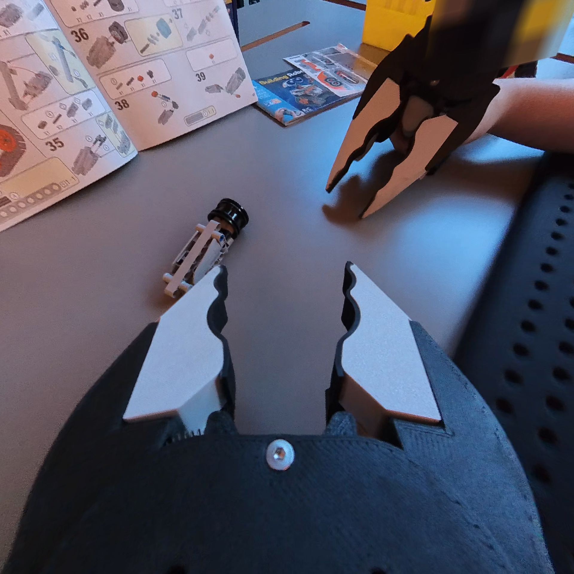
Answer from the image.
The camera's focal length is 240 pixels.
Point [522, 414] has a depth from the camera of 0.141 meters.
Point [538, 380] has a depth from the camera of 0.151 meters.
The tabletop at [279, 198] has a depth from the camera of 0.254 meters.
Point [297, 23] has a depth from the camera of 0.518 meters.
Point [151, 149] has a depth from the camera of 0.289 meters.
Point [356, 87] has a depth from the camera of 0.373 meters.
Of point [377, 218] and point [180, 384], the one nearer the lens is point [180, 384].
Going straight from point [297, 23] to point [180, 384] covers 0.748 meters.
